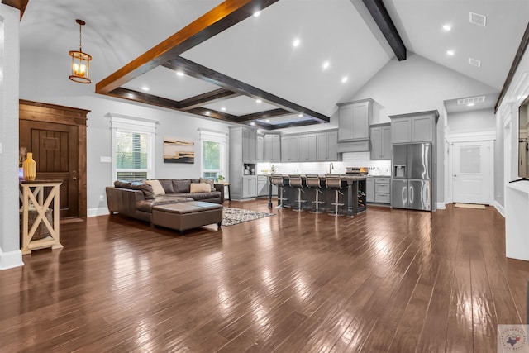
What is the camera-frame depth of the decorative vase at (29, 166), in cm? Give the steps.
Edge pixels: (29, 152), (29, 181)
Physical size parallel to the image plane ≈ 36.6 cm
Apparent size = 181 - 152 = 29 px
Focal length ≈ 260 px
Depth = focal length · physical size / apparent size = 260 · 36.6 / 29 = 328.1 cm
